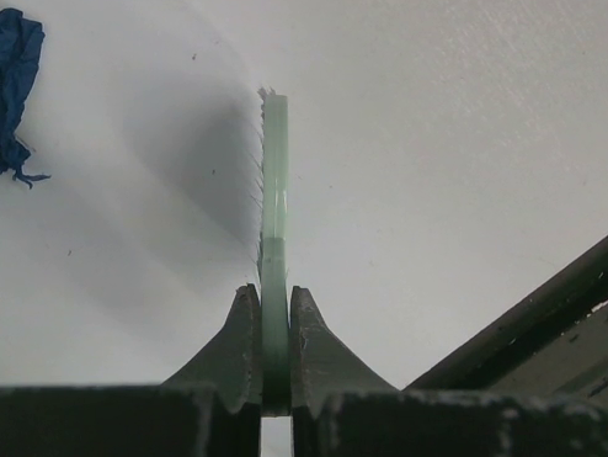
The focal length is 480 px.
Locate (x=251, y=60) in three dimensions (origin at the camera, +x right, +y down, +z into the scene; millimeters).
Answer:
(-32, -103, 294)

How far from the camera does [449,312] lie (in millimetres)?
354

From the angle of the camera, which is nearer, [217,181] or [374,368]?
[217,181]

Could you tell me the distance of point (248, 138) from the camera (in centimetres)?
30.7

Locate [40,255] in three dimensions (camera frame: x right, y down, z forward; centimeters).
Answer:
(-18.0, 1.8, 31.9)

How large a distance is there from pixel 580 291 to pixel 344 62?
0.239 m

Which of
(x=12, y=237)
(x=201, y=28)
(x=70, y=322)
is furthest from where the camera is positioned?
(x=70, y=322)

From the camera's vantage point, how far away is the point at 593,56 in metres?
0.309

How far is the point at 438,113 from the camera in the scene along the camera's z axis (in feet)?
1.024

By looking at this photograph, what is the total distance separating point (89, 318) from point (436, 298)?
249 mm

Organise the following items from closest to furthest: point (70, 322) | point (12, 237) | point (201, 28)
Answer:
point (201, 28) → point (12, 237) → point (70, 322)

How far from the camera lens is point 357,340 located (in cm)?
35.5

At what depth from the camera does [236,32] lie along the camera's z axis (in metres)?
0.289

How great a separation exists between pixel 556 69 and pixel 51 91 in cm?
31.8

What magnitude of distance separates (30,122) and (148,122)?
74 mm

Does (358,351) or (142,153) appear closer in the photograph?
(142,153)

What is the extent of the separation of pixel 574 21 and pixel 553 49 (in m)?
0.020

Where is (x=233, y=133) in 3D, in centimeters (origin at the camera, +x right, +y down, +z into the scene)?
(-4.5, -6.0, 30.6)

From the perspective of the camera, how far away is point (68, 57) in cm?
28.6

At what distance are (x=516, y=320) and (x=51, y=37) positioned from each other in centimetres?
36.9

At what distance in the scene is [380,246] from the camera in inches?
13.20

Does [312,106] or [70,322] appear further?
[70,322]

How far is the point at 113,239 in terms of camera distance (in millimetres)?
320
